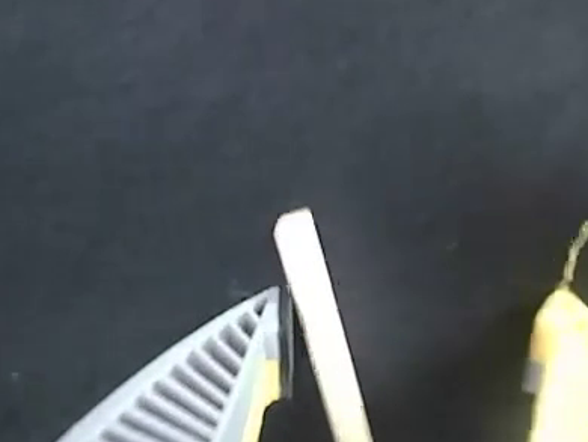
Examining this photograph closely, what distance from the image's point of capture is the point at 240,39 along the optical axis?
0.126 metres

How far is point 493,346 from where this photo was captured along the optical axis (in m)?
0.133

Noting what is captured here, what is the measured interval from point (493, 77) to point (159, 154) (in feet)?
0.212

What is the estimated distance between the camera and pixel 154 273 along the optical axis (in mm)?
141

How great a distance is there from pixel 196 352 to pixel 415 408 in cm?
5.1

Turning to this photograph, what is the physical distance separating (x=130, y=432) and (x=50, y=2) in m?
0.080

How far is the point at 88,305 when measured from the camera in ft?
0.474

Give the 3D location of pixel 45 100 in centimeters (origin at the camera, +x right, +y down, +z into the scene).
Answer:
(-4.8, -2.3, 13.4)

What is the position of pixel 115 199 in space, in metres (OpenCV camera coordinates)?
(-0.035, -0.004, 0.138)

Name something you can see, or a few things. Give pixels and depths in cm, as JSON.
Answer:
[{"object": "single chopstick", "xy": [330, 364], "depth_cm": 13.5}]

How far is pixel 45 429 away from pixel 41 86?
7.4cm

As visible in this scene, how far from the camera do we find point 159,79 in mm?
130

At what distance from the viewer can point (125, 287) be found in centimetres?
14.2

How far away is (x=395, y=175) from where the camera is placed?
0.128 m

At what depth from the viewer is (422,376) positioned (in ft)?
0.449
